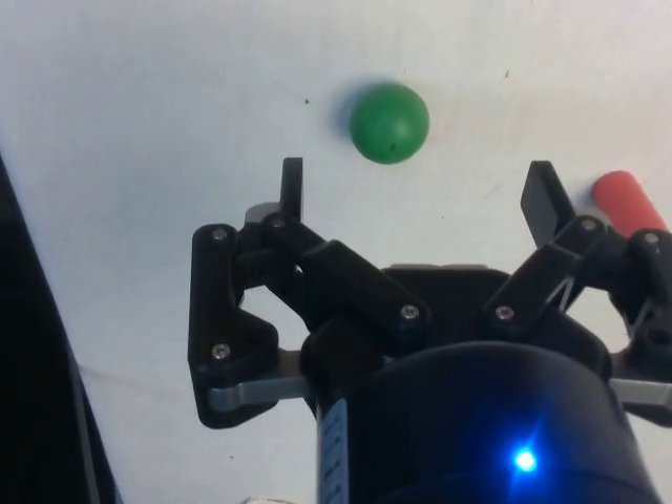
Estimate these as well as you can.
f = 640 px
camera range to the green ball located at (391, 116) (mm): 337
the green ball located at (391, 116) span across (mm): 43
